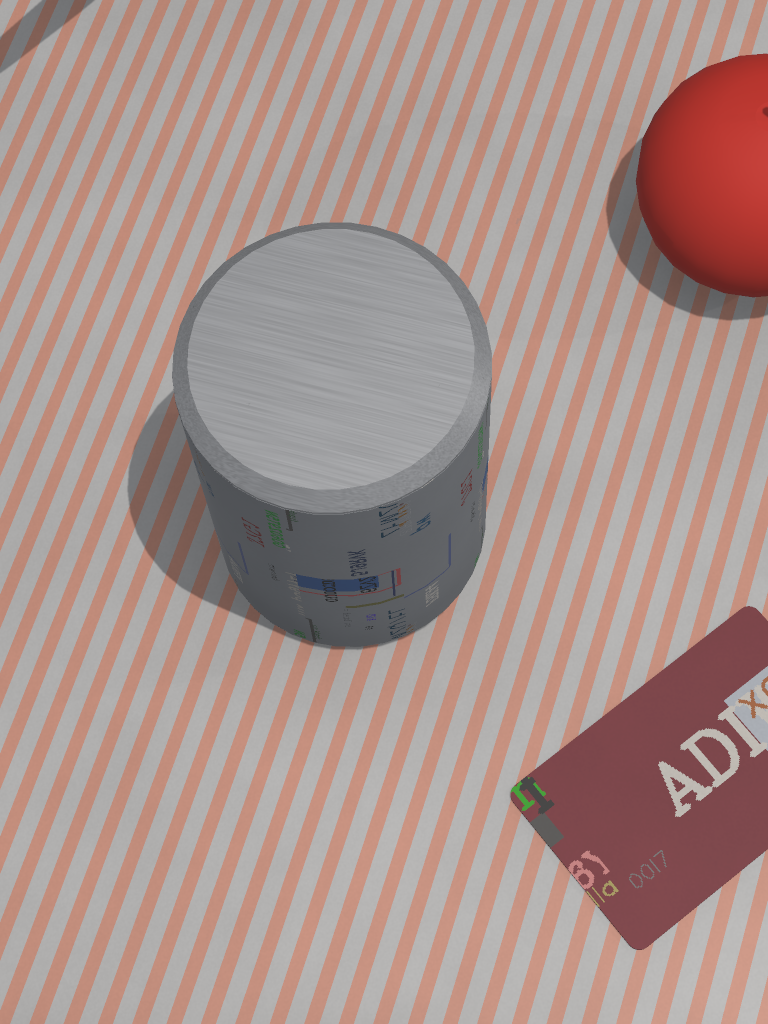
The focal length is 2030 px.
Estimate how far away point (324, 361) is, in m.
0.465
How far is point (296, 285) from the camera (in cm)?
47.2
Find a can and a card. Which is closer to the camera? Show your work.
Can: pixel (339, 428), depth: about 45.9 cm
Card: pixel (665, 785), depth: about 53.8 cm
Depths: 45.9 < 53.8
Closer: can
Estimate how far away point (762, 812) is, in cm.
53.5
